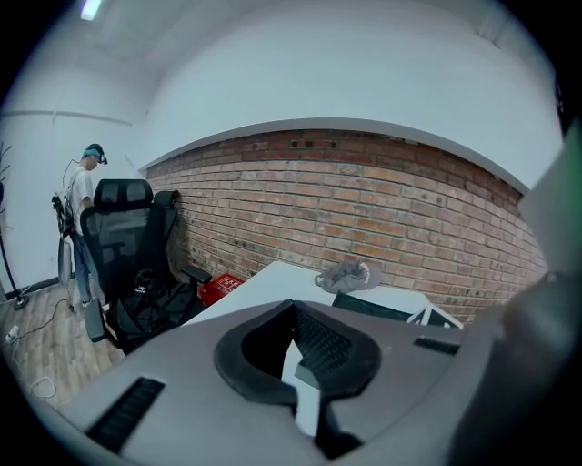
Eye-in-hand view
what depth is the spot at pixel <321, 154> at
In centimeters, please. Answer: 59.5 centimeters.
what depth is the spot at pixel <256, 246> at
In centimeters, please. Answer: 80.5 centimeters.
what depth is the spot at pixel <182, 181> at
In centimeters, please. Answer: 102.7 centimeters.
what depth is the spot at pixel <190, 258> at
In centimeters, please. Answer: 112.2 centimeters.
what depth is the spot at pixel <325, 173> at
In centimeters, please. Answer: 60.5 centimeters.
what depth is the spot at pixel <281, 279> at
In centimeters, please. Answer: 58.2 centimeters.
